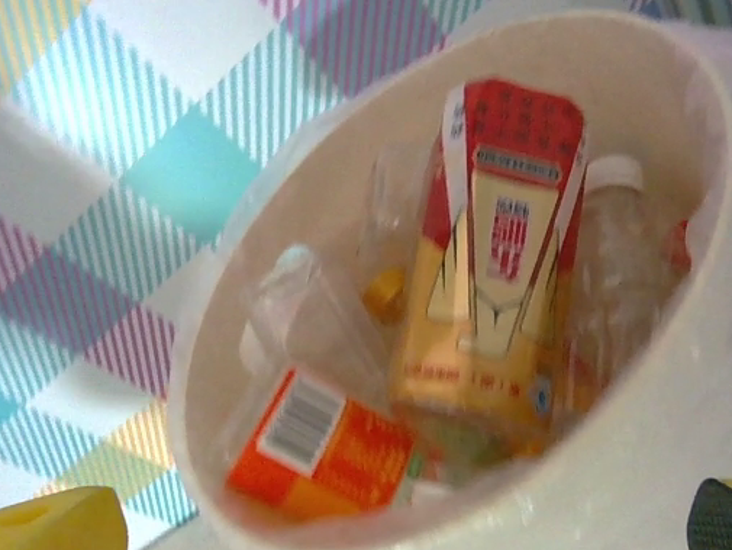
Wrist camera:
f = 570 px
How far off is pixel <334, 232> from whoever took this picture (meters)? A rough figure will do. Reply in plain English.
Roughly 0.36 m.
Figure out whether pixel <368, 222> or pixel <658, 15> is nearer the camera. Reply in plain English.
Pixel <368, 222> is closer to the camera.
Estimate depth: pixel <567, 218>. Use meters. A rough figure will do. Reply in plain English.
Estimated at 0.22 m.
I'm wondering how far pixel <308, 257> is from pixel <334, 232>. Use meters. A rough figure will do. Reply in plain English.
Looks like 0.02 m.
What depth would a depth sensor at the camera report for pixel <155, 140> (meters)? A rough figure will do. Reply in plain English.
Around 0.44 m.
Is pixel <308, 257> nearer the camera than pixel <342, 95> is? (Y/N)
Y
